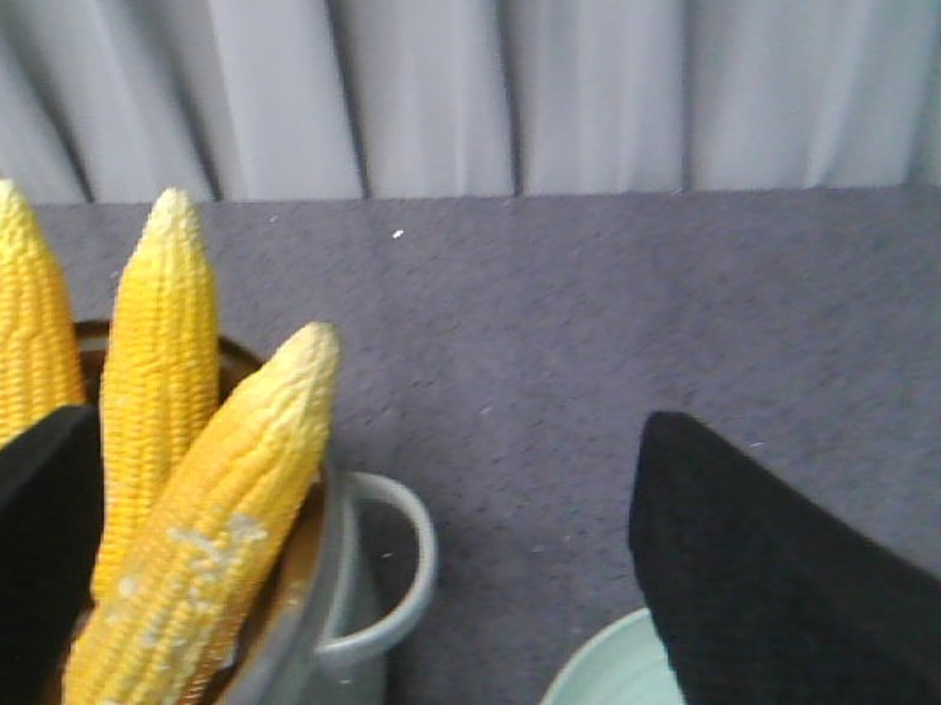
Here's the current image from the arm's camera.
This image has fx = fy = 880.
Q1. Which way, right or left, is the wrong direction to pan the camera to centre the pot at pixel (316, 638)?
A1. right

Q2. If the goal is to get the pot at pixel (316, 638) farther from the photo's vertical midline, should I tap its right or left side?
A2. right

